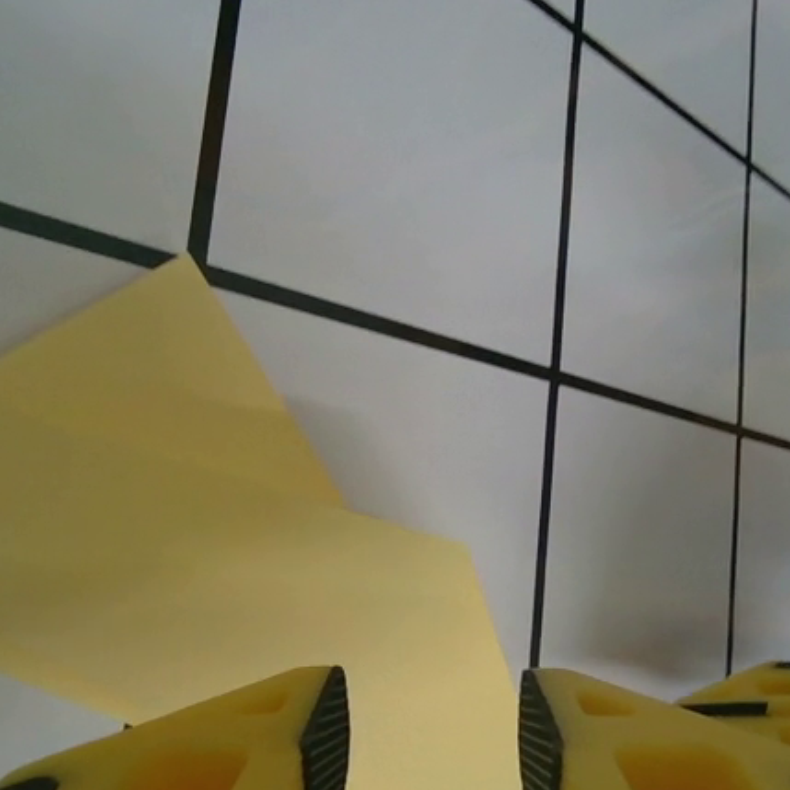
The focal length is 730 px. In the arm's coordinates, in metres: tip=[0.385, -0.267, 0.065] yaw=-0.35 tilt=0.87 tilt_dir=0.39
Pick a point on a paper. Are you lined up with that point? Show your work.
Paper: at (151, 371)
Where the gripper would land if lowered straight down: (237, 636)
Offset right in the image ≈ -0.017 m
Offset up in the image ≈ 0.048 m
Image right, in the arm's axes = (cos(yaw), sin(yaw)) = (cos(-0.35), sin(-0.35)) = (0.939, -0.343)
Image up, in the arm's axes = (-sin(yaw), cos(yaw)) = (0.343, 0.939)
Move = offset right × image right + offset up × image up = -0.017 × (0.939, -0.343) + 0.048 × (0.343, 0.939) = (0.001, 0.051) m
Goal = tip + move = (0.385, -0.267) + (0.001, 0.051) = (0.386, -0.216) m
Length of the move = √(0.001² + 0.051²) = 0.051 m
Lined up (within 0.02 m)? 0.051 ≥ 0.02, so no
